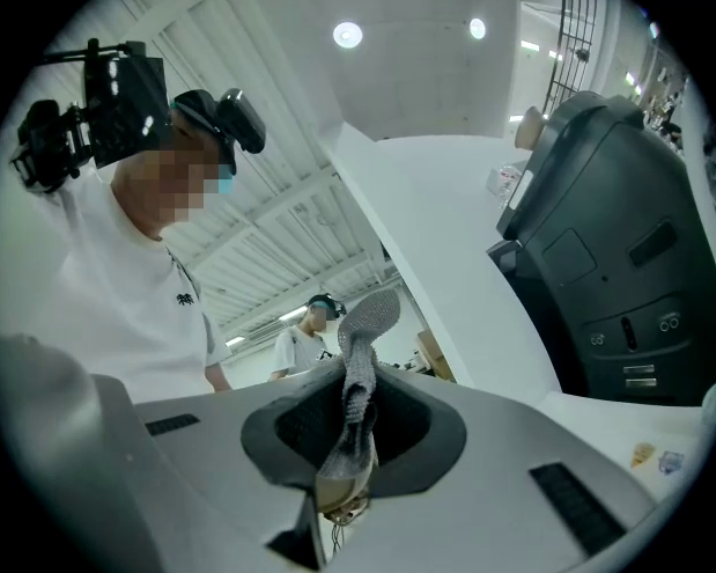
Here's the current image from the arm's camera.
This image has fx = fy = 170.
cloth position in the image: (356, 377)
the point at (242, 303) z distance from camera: 3.0m
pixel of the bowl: not visible
